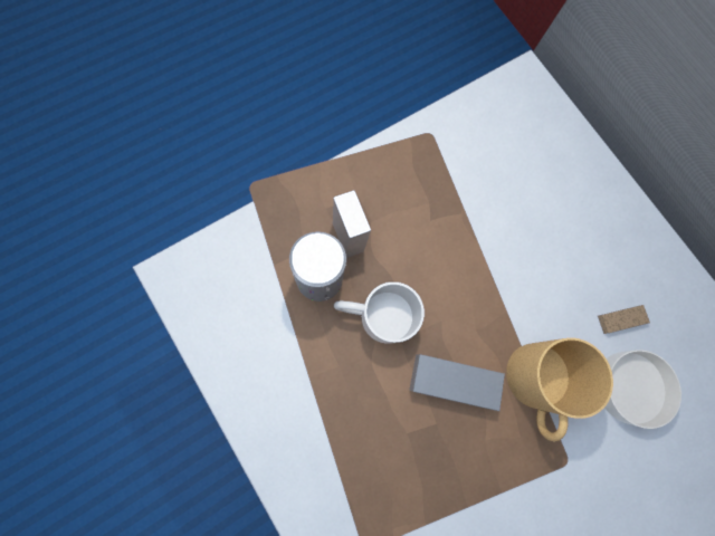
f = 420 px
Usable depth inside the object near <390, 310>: 5.8 cm
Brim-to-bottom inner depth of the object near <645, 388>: 2.5 cm
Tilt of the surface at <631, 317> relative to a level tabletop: 0°
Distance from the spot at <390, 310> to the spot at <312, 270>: 16.1 cm
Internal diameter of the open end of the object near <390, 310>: 7.1 cm
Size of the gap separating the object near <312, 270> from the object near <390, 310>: 1.2 cm
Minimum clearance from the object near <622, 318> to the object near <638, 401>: 2.9 cm
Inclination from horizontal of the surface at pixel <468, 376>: 0°
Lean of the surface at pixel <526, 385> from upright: 1°
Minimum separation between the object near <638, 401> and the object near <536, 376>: 3.9 cm
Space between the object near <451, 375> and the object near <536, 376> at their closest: 1.3 cm
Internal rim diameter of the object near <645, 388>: 10.0 cm
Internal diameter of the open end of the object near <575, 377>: 8.8 cm
